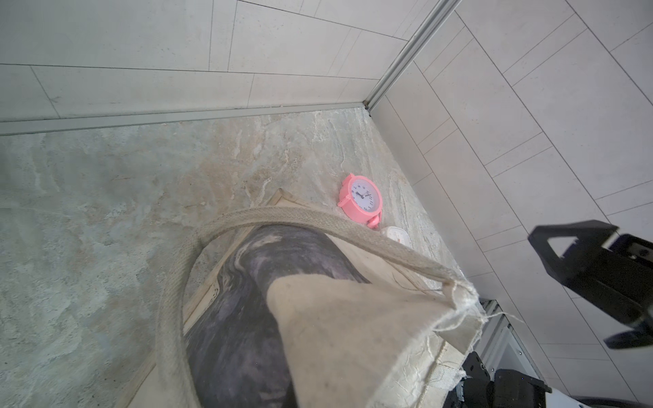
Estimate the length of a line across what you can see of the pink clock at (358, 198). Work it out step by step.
Real span ~ 11.2 cm
Opposite edges: (340, 190), (381, 208)
Span in the image = sqrt((381 - 340)**2 + (208 - 190)**2) = 45 px
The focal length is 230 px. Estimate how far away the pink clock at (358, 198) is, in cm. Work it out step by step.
Distance from the camera = focal length * real span / span in the image = 230 * 11.2 / 45 = 57.2 cm
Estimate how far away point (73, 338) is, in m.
0.272
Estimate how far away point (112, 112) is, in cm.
38.5
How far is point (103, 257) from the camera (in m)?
0.311
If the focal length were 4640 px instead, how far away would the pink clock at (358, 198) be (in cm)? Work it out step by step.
Distance from the camera = focal length * real span / span in the image = 4640 * 11.2 / 45 = 1154.8 cm
